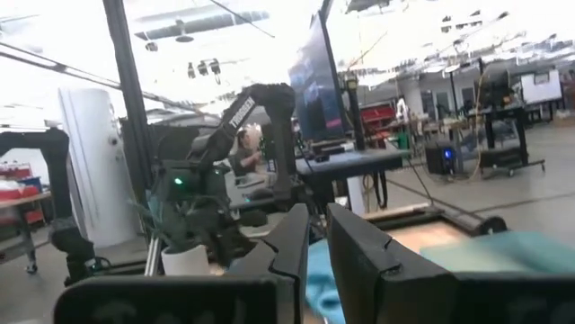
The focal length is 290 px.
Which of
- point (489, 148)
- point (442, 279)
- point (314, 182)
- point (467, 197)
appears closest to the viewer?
point (442, 279)

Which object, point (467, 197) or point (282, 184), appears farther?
point (467, 197)

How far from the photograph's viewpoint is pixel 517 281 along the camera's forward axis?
35 mm

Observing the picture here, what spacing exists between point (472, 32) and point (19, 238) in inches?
289.24

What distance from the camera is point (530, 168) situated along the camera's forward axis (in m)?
4.367

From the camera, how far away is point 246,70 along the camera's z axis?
478.5 centimetres

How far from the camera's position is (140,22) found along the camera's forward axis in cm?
424.8

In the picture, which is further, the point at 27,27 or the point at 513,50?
the point at 513,50

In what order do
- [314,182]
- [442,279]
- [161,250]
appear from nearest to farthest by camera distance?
[442,279], [161,250], [314,182]

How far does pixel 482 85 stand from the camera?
441.1cm

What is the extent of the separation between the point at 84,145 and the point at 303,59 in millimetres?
3817

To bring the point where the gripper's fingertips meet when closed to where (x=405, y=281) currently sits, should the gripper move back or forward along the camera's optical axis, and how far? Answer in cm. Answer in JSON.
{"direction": "back", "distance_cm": 5.5}

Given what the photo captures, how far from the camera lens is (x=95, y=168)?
13.014ft

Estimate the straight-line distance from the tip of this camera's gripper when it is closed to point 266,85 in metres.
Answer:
0.627

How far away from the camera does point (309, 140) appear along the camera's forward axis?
4.514ft

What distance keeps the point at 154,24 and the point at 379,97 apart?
12.580ft

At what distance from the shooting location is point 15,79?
3.881 metres

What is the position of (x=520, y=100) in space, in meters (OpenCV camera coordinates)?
(3.414, -0.931, 4.227)

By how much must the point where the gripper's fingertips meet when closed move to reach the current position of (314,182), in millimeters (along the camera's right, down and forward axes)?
(88, 51, 994)

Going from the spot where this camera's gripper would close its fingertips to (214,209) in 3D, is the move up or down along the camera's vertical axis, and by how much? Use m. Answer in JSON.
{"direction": "down", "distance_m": 0.069}

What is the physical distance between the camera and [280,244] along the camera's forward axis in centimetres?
7.2

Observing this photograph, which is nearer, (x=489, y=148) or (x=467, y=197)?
(x=467, y=197)

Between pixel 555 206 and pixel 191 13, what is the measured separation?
5.109 m

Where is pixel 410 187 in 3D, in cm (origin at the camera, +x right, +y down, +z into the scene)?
(193.2, 37.5, 459.2)

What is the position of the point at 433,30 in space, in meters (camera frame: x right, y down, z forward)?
(2.485, -2.279, 4.931)

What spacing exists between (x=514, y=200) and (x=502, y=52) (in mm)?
3001

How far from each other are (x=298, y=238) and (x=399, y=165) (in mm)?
1204
